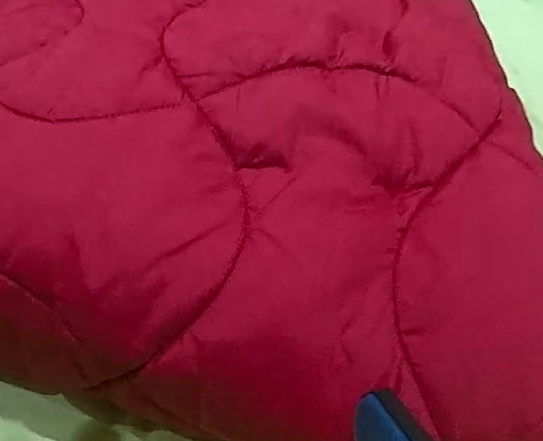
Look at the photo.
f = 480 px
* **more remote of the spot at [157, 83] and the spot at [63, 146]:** The spot at [157, 83].
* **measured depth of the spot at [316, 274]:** 167 mm.
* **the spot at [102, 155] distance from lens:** 181 mm.
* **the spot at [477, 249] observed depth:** 180 mm.
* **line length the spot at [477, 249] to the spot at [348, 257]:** 55 mm.
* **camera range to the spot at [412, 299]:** 171 mm.
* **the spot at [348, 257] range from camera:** 174 mm.
